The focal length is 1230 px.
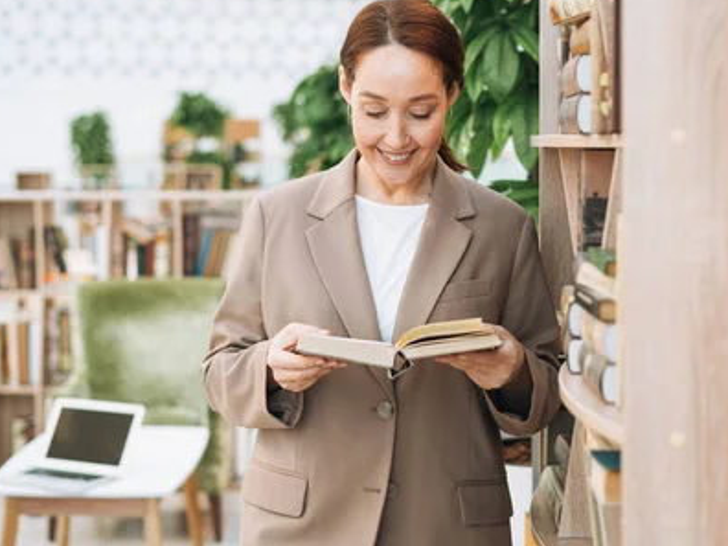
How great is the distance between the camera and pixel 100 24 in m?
10.9

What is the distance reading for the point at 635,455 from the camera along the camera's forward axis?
1.48m

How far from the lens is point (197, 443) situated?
16.4 feet

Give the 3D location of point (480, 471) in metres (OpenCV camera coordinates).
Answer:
(0.20, 0.34, 2.12)

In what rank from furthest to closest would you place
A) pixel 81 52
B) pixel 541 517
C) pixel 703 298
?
1. pixel 81 52
2. pixel 541 517
3. pixel 703 298

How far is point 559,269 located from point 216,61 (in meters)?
9.33

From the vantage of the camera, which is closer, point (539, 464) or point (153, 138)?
point (539, 464)

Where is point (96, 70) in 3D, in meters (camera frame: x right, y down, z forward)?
(-2.40, -1.82, 11.03)

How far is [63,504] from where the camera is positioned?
4267 millimetres

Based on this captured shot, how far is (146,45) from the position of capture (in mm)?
11025

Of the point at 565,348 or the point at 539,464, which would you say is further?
the point at 539,464

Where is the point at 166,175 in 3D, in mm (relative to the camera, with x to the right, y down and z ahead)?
(-1319, -650, 8217)

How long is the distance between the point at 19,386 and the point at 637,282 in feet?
17.4

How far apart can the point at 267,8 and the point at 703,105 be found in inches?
406

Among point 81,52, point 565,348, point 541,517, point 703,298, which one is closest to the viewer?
point 703,298

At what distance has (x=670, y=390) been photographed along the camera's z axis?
1460mm

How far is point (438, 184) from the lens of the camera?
2169mm

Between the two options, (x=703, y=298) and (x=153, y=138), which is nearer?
(x=703, y=298)

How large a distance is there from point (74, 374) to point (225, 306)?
341 cm

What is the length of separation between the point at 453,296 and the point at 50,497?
2559 mm

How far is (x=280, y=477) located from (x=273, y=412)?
0.36ft

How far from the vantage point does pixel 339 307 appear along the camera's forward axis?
81.9 inches

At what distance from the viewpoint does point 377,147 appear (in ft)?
6.70
